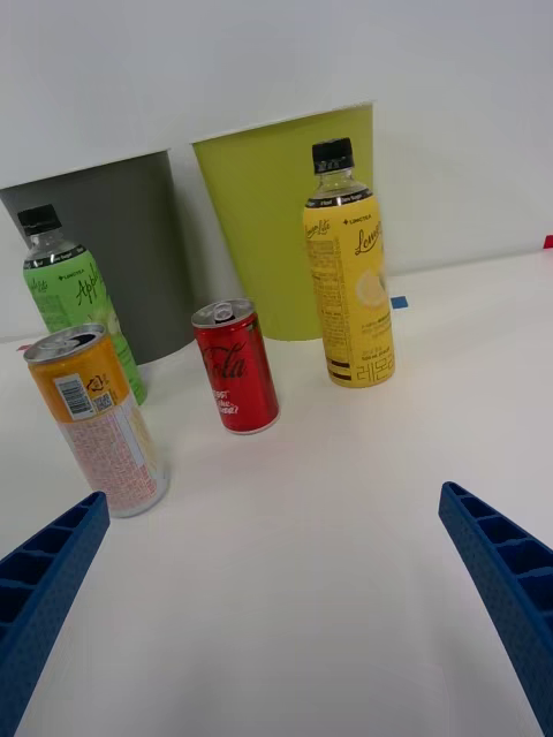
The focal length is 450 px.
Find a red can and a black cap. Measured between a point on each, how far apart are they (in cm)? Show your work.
Red can: at (230, 343), depth ≈ 34.8 cm
Black cap: at (334, 154), depth ≈ 33.7 cm
Gap across the image ≈ 16.2 cm
Depth gap = 34.8 − 33.7 = 1.1 cm
Total distance = √(gap across the image² + depth gap²) = √(16.2² + 1.1²) = 16.2 cm
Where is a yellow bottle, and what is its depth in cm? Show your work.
Location: (342, 226)
Edge pixels: (332, 141), (362, 386)
Size in pixels = √((362 − 332)² + (386 − 141)²) = 247 px
Actual size ≈ 20.6 cm
Depth = focal length × actual size ÷ size in pixels = 450 × 20.6 ÷ 247 = 37.5 cm
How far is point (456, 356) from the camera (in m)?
0.432
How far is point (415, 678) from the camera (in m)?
0.201
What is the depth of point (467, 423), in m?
0.345
